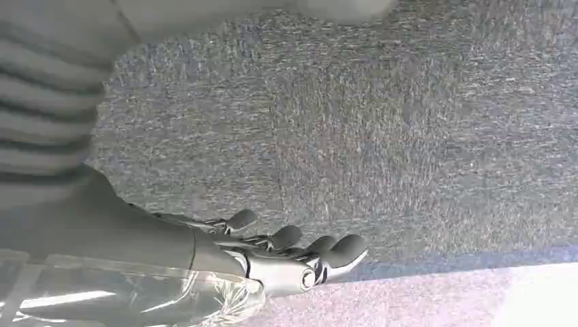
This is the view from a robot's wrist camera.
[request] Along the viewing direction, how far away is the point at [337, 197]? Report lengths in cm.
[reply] about 99.1 centimeters
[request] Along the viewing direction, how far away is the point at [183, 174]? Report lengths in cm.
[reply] about 91.2 centimeters
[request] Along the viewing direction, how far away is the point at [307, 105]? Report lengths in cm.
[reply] about 82.8 centimeters
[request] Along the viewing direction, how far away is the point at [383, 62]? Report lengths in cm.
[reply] about 78.2 centimeters
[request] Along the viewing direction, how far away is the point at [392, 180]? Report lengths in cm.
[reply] about 96.9 centimeters
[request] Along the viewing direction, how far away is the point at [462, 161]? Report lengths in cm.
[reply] about 95.3 centimeters
